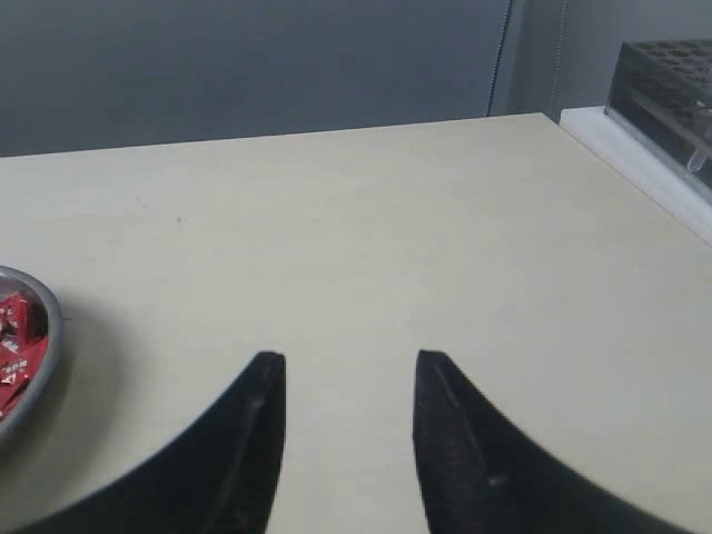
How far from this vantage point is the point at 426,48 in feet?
3.02

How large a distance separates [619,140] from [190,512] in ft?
2.14

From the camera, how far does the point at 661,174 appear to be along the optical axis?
1.815ft

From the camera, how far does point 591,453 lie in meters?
0.31

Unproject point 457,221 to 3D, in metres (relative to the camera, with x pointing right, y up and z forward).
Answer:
(0.095, 0.020, 0.501)

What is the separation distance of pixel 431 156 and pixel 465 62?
1.385 feet

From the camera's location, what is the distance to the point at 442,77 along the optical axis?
960 mm

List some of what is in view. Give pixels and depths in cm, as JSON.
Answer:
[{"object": "dark rack", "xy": [668, 83], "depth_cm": 55.5}]

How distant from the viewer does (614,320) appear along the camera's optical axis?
0.39 m

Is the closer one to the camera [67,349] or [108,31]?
[67,349]

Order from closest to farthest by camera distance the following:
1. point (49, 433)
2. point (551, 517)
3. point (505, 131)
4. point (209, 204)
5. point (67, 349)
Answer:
1. point (551, 517)
2. point (49, 433)
3. point (67, 349)
4. point (209, 204)
5. point (505, 131)

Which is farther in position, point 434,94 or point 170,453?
point 434,94

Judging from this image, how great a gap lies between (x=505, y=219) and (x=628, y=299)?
130mm

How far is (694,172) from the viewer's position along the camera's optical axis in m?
0.53

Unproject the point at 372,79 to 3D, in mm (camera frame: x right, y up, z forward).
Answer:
(30, 276, 921)

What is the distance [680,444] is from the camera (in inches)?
12.21

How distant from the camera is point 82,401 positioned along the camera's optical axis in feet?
1.12

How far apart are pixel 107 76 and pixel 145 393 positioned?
608mm
